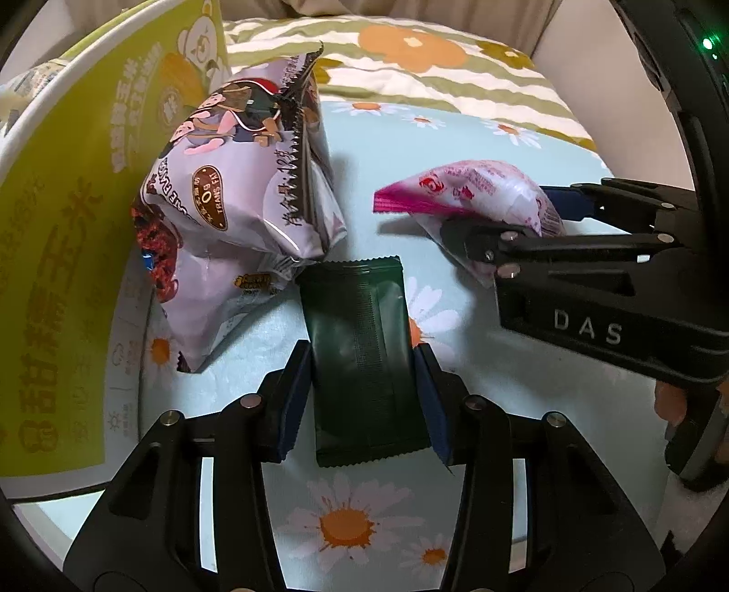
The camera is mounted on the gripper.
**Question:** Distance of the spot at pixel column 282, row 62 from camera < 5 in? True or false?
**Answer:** true

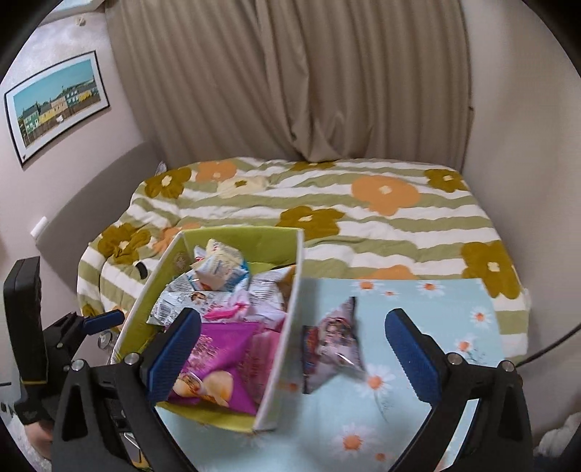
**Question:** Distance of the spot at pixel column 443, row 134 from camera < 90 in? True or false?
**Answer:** true

